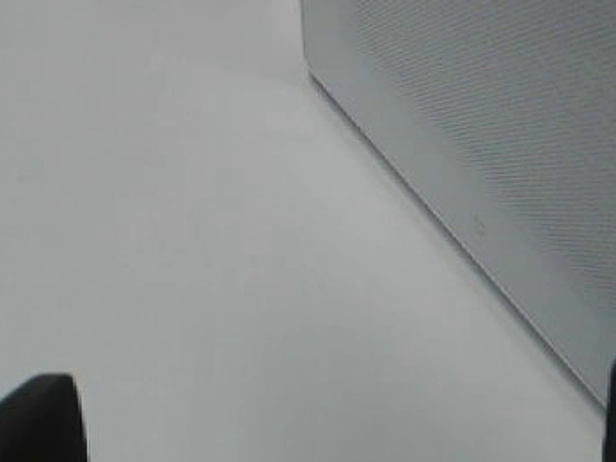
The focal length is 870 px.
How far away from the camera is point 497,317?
425 millimetres

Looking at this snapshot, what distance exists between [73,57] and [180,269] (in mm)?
192

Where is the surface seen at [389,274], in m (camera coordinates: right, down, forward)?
(0.042, 0.022, 0.445)

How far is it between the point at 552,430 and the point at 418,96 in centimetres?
16.4

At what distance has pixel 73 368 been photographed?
1.380 ft

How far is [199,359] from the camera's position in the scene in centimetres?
42.0

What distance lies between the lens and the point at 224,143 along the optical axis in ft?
1.681

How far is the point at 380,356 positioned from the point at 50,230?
192 millimetres

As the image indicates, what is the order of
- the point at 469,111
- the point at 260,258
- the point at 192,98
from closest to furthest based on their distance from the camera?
1. the point at 469,111
2. the point at 260,258
3. the point at 192,98

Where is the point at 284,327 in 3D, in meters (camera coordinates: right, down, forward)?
(-0.011, 0.047, 0.428)

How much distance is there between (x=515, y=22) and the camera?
1.030ft

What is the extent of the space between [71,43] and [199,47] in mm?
83

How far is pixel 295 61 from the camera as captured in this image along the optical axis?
55.7 centimetres

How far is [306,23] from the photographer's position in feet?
1.650

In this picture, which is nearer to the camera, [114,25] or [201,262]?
[201,262]

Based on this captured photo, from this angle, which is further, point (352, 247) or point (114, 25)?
point (114, 25)

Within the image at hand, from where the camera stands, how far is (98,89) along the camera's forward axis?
0.549 meters

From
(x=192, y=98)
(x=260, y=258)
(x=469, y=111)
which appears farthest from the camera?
(x=192, y=98)

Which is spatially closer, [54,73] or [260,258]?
[260,258]

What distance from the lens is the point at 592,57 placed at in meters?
0.284

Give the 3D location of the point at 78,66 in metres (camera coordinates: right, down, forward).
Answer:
(-0.145, -0.104, 0.564)

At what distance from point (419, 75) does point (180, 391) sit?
18.3 centimetres

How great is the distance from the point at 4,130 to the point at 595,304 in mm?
356
